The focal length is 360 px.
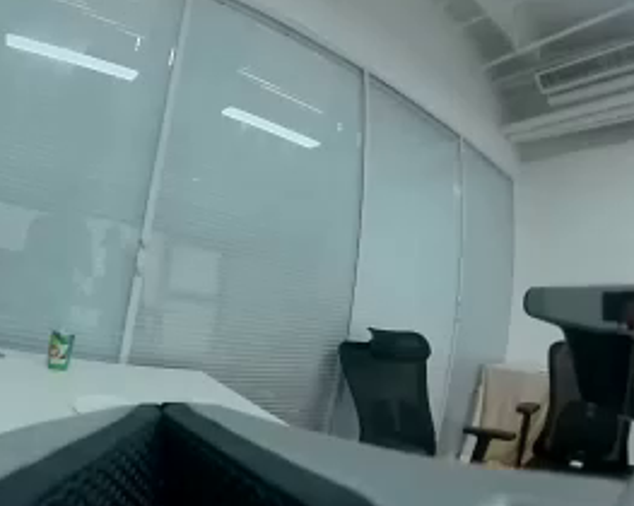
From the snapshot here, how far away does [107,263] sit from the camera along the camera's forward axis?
1.061 meters

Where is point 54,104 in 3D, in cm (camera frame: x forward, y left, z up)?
(92.8, 83.2, 51.1)

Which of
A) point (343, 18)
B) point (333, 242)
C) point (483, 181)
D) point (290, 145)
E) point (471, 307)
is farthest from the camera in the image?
point (483, 181)

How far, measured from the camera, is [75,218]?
98.7cm

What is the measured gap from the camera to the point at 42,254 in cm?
91.0

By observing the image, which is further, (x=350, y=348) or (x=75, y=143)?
(x=350, y=348)

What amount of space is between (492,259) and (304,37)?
227.5cm

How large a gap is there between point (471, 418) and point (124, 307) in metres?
2.798

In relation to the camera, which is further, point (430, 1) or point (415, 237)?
point (430, 1)

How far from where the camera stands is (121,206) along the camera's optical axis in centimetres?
109.9

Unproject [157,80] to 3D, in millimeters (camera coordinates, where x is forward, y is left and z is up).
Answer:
(1196, 557, 664)

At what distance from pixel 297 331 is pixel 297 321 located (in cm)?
4.2

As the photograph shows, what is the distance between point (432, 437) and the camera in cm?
175.0

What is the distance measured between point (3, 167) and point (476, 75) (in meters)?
3.650

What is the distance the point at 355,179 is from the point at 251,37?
0.859 meters

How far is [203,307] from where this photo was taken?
130.6 centimetres

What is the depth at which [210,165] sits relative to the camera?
4.405 ft

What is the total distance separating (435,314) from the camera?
2.431 meters

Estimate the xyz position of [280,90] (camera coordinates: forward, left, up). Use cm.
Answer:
(161.3, 13.0, 74.5)

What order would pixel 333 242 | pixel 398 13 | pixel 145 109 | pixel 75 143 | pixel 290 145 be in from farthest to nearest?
pixel 398 13 > pixel 333 242 > pixel 290 145 > pixel 145 109 > pixel 75 143

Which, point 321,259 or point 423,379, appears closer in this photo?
point 321,259

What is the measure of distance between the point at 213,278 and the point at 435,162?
1.797 m

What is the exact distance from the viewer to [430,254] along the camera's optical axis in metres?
2.399
